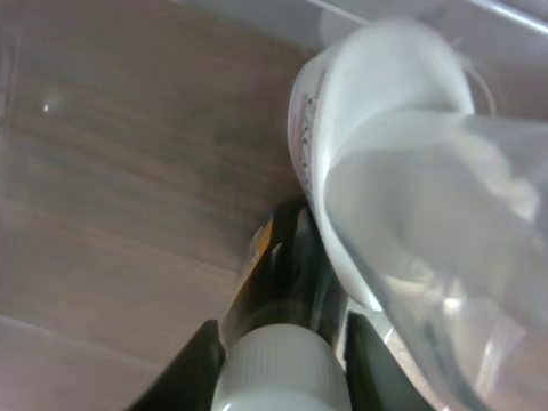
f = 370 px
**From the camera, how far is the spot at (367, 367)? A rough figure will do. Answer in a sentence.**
The camera sees the spot at (367, 367) at a depth of 0.08 metres.

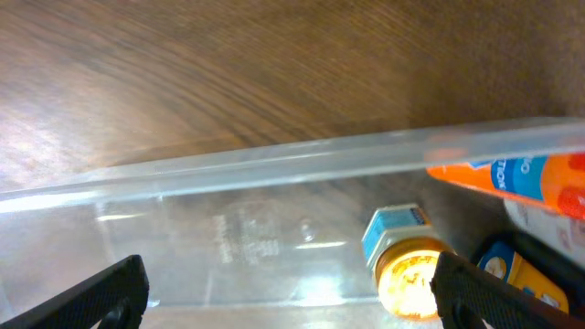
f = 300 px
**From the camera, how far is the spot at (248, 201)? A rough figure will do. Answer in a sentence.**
The camera sees the spot at (248, 201) at a depth of 0.20 metres.

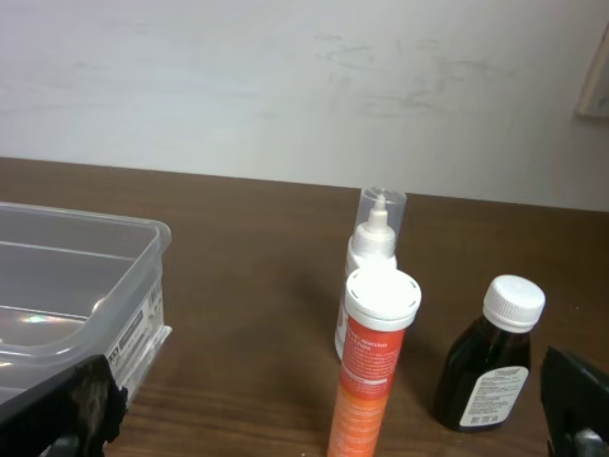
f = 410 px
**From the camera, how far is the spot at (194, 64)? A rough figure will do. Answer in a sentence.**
The camera sees the spot at (194, 64) at a depth of 0.56 metres.

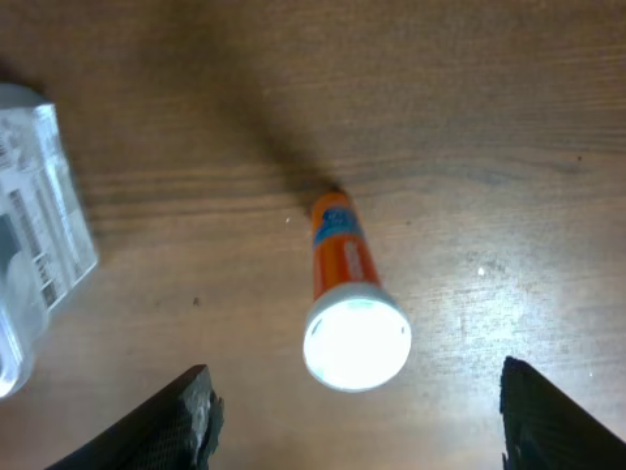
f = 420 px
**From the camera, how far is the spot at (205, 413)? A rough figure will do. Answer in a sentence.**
The camera sees the spot at (205, 413) at a depth of 0.09 metres.

